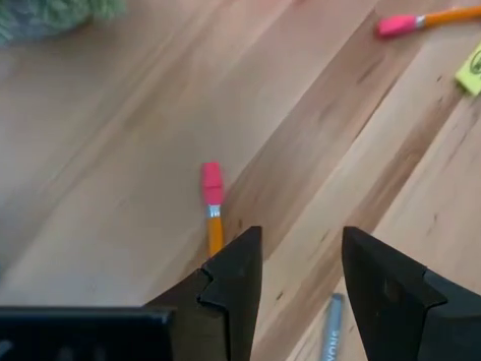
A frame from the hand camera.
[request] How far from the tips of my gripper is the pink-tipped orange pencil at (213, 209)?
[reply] 3.7 in
